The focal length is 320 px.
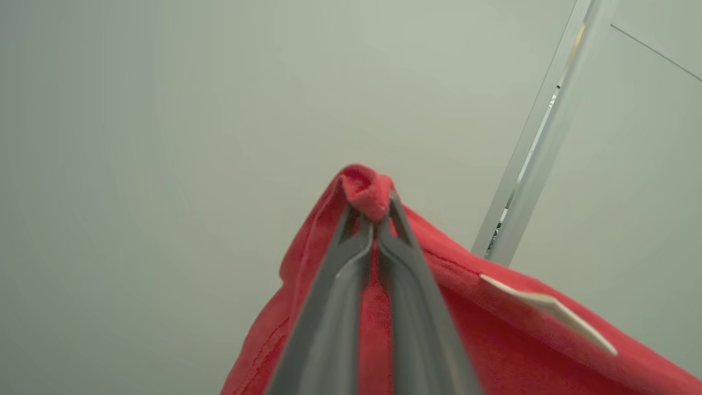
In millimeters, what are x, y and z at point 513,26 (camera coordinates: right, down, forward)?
(287, -303, 526)

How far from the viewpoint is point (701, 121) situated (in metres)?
0.576

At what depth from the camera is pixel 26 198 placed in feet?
1.562

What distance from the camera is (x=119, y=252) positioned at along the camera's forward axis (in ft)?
1.638

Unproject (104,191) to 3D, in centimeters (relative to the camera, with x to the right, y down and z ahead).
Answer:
(-37.9, -1.0, 48.7)

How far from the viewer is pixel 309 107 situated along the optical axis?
507mm

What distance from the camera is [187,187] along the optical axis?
19.63 inches

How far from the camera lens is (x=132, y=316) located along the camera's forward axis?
51.2 cm

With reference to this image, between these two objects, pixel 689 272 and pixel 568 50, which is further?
pixel 689 272

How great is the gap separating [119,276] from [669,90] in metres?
1.045

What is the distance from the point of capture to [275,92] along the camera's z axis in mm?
499

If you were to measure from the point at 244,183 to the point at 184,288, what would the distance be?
194 mm

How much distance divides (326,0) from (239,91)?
201 mm

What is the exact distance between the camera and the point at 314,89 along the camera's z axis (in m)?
0.504

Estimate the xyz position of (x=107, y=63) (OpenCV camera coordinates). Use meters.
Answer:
(-0.368, -0.202, 0.466)

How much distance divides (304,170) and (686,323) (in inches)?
33.83

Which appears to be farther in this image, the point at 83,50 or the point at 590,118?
the point at 590,118

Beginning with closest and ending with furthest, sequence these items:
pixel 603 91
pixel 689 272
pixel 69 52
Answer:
pixel 69 52 → pixel 603 91 → pixel 689 272

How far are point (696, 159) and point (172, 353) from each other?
1048mm

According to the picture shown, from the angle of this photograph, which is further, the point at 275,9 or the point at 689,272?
the point at 689,272

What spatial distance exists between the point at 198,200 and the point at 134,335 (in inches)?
9.55

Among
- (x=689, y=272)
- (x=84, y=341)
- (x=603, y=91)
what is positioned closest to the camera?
(x=84, y=341)

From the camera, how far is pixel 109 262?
49.9cm
